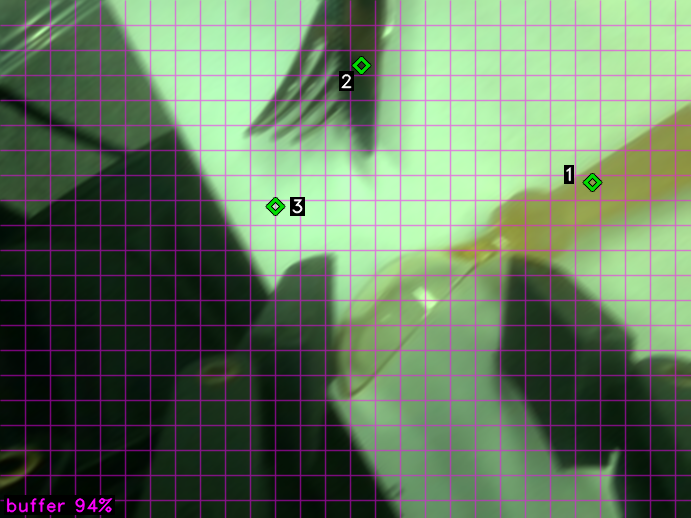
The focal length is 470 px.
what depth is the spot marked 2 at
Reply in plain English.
Estimated at 12.3 centimeters.
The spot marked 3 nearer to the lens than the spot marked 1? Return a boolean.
false
